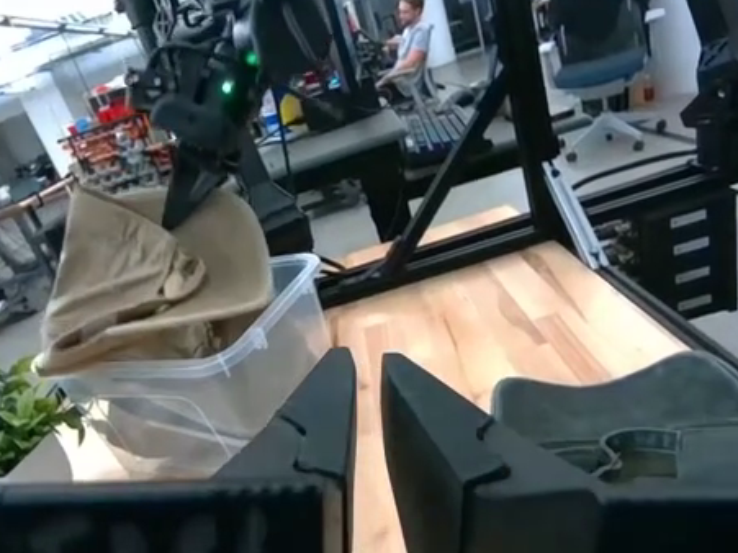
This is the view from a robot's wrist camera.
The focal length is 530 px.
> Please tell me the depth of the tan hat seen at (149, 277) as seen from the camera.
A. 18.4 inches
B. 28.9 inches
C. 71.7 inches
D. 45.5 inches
A
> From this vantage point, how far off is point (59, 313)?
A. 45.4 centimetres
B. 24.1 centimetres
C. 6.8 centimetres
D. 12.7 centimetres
A
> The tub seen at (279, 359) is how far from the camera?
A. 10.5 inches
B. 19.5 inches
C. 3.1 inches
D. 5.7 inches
B
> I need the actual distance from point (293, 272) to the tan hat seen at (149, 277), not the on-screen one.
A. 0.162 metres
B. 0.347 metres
A
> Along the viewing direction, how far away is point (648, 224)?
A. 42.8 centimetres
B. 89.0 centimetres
B
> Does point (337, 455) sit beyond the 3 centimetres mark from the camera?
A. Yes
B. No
A
